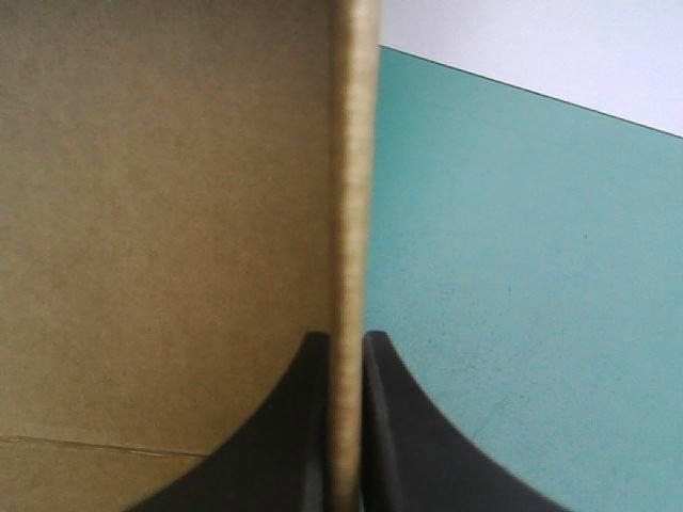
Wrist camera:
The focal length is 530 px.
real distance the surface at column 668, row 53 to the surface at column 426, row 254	31.6 cm.
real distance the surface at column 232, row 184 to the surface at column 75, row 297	6.6 cm.
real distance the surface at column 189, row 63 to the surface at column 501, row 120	44.6 cm.
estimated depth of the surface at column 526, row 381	42.9 cm.
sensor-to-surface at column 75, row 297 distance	17.3 cm.
